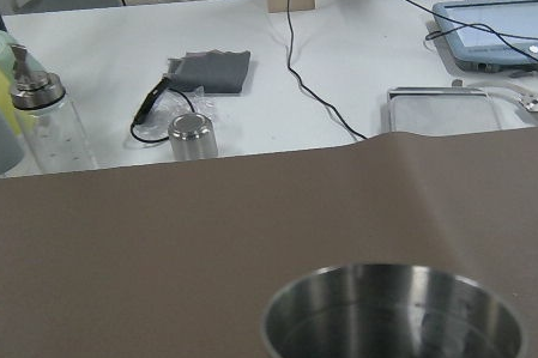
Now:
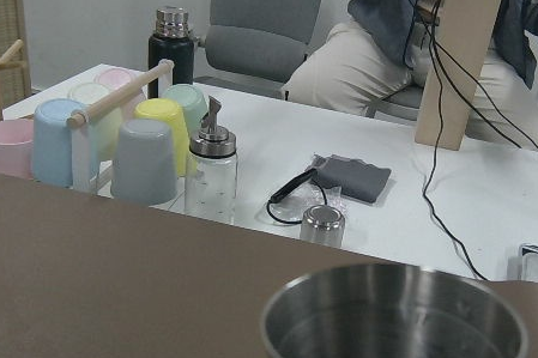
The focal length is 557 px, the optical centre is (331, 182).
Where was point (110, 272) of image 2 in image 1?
out of view
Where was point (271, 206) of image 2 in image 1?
[135, 129]
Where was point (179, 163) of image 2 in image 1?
[11, 122]
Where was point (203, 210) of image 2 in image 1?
[58, 161]
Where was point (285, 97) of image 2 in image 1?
[122, 2]
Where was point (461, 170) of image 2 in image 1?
[321, 29]
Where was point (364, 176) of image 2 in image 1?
[224, 67]
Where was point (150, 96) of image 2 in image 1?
out of view
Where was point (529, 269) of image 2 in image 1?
[397, 113]
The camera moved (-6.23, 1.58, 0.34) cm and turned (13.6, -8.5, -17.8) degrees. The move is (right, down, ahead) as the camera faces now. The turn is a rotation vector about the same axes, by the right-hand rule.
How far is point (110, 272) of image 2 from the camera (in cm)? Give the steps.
Same point in image 1: out of view, so can't triangulate
Depth by eye: about 48.8 cm
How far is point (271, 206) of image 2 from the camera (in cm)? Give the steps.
Same point in image 1: (135, 129)
Lens distortion: small
Without the rotation = (135, 129) rotated by (-13.6, 8.5, 17.8) degrees = (228, 217)
Shift in x = 228 - 271 = -43 px
Pixels from centre = 228 - 331 = -103 px
Depth = (focal length * move right - pixels from centre * move ahead) / shift = (557 * (-6.23) - (-103) * 0.34) / (-43) = (-3470.11 - (-35.02)) / (-43) = -3435.09 / (-43) = 79.9 cm
